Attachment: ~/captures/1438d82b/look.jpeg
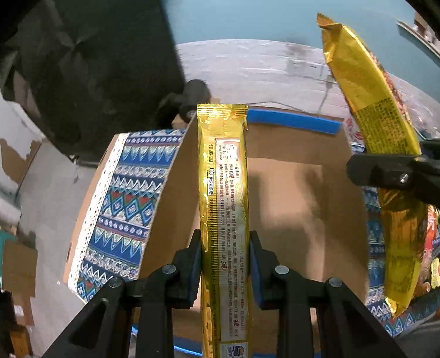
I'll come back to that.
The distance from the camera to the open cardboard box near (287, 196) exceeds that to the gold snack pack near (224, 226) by 0.183 m.
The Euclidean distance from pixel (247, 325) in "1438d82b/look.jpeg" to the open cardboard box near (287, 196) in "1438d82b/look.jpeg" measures 0.235 m.
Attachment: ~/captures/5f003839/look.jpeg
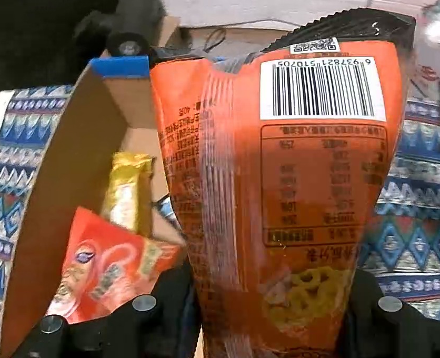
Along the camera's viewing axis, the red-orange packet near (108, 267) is 0.232 m out.
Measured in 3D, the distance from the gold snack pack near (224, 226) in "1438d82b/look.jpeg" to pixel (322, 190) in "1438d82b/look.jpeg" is 0.249 m.
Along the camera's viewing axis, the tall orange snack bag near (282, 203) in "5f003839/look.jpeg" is 0.076 m out.
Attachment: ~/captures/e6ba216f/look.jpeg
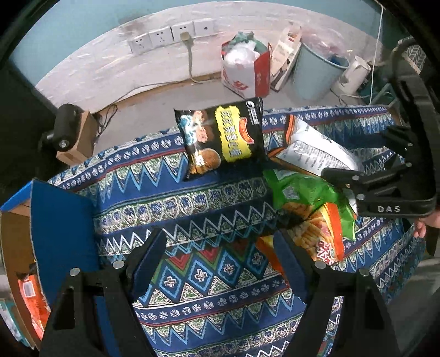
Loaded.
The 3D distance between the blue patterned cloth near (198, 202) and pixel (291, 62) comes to 0.710 m.
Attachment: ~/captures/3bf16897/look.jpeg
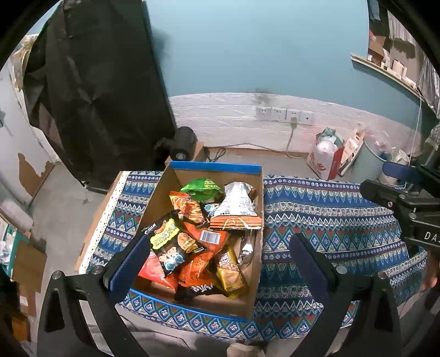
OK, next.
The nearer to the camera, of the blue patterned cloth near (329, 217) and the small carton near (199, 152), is the blue patterned cloth.
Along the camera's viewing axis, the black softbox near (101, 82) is 0.407 m out.
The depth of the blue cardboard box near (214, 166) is 0.382 m.
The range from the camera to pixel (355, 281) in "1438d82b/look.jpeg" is 0.127 m.
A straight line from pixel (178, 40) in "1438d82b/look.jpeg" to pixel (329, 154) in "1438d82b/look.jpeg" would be 0.792 m long.
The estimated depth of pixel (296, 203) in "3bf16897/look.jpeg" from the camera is 0.396 m.
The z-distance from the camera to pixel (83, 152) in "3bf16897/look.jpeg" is 0.552 m.
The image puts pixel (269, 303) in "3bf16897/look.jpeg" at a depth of 0.263 m.
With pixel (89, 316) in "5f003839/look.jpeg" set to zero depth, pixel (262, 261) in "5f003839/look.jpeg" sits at -0.126 m.
